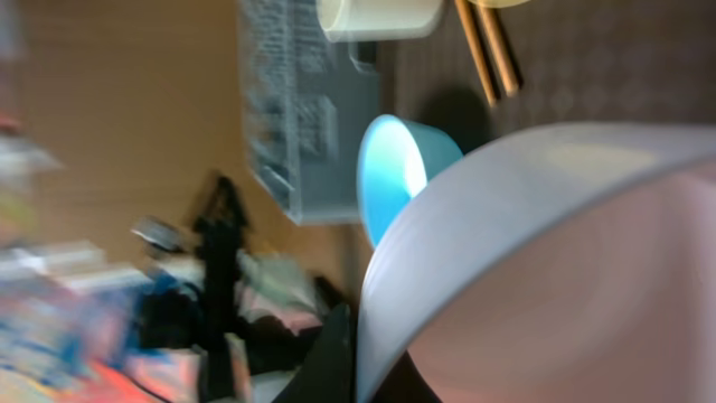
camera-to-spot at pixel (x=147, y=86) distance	87.4 centimetres
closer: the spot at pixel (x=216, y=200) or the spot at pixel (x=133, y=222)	The spot at pixel (x=216, y=200)
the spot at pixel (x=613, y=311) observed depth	12.5 centimetres
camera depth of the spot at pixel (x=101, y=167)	87.4 centimetres
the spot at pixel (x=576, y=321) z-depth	12.9 centimetres
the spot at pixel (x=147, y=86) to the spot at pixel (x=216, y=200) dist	61.4 centimetres
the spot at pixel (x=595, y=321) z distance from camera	12.7 centimetres
